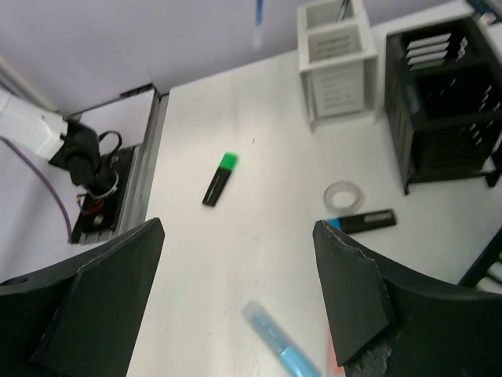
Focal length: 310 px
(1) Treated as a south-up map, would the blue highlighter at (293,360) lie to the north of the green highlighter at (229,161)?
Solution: yes
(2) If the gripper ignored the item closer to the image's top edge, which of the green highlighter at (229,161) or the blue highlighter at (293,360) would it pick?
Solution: the blue highlighter
